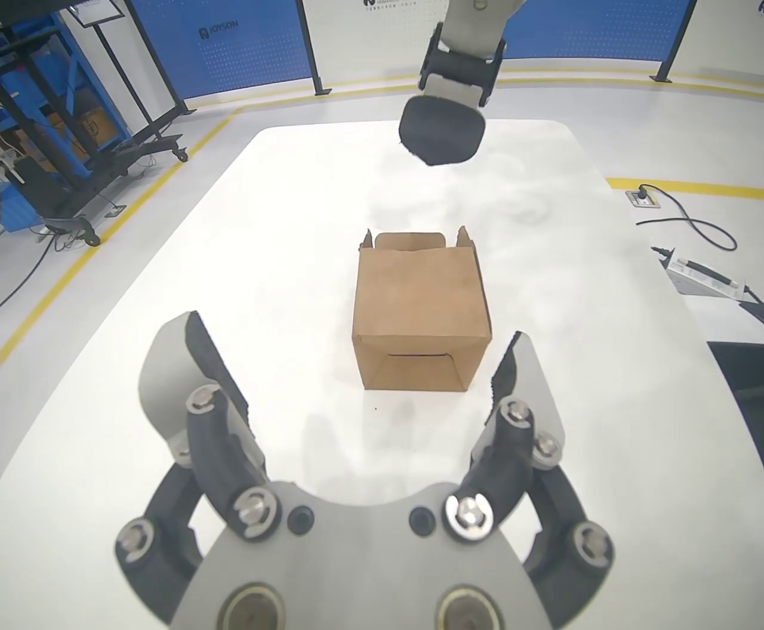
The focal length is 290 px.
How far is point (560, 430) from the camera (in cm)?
8.1
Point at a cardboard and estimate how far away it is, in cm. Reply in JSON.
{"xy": [420, 314], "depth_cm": 16.8}
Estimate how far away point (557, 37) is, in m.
2.08
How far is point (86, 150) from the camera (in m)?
1.84
